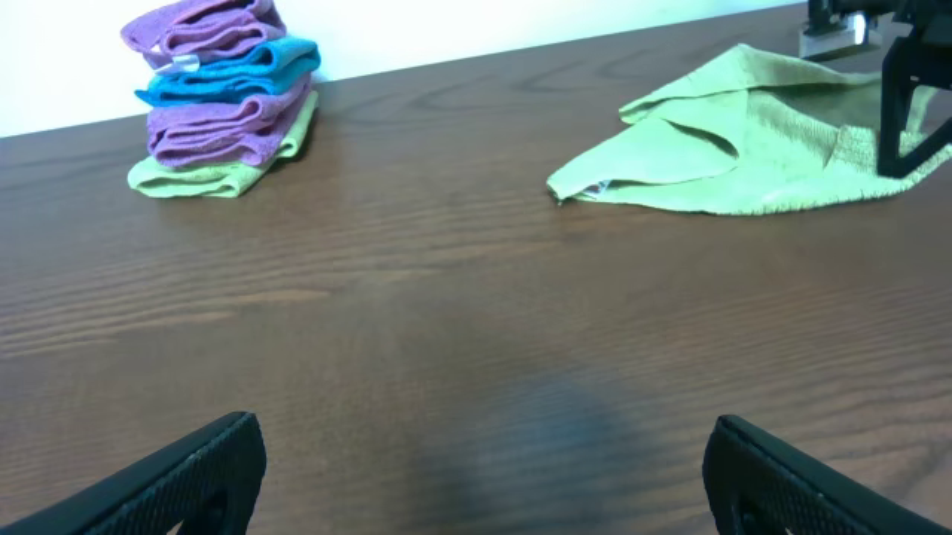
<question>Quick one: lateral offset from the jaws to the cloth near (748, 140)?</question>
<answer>Right 21.5 cm</answer>
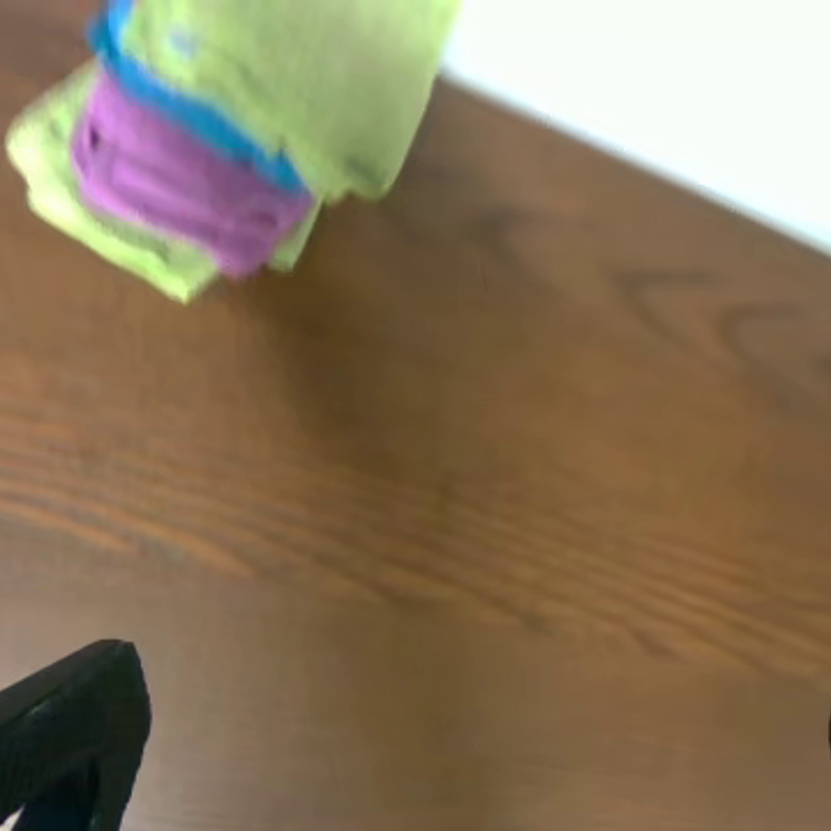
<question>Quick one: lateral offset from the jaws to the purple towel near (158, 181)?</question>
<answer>Left 16.0 cm</answer>
